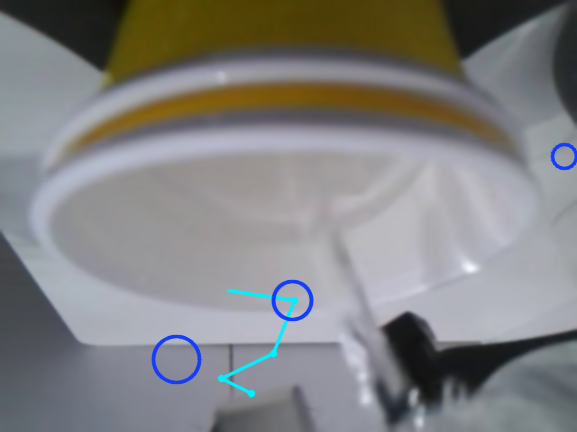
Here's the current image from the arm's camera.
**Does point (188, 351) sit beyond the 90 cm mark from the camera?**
No.

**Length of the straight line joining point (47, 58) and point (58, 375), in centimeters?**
44.4

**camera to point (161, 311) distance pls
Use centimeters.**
47.6

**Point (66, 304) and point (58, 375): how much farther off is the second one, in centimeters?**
8.9

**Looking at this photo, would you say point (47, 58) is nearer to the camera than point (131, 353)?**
Yes.

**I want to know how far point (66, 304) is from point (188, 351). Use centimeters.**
18.4

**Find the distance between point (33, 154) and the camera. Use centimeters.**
25.4

